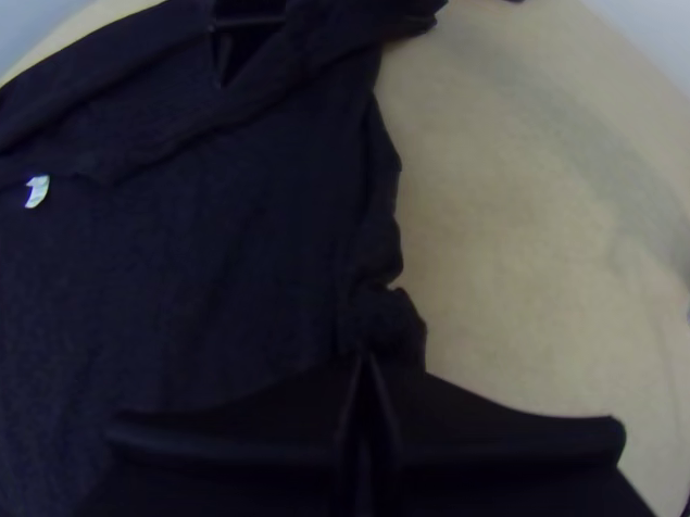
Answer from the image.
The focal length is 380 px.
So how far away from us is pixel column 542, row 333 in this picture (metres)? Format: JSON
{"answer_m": 0.19}
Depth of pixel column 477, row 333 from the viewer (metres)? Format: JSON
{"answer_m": 0.19}
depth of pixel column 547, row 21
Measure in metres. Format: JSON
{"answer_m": 0.30}
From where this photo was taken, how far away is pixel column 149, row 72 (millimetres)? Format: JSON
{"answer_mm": 232}
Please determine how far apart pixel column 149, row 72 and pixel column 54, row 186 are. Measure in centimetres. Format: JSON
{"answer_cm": 11}
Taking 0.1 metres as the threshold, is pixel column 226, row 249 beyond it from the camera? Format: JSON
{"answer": true}
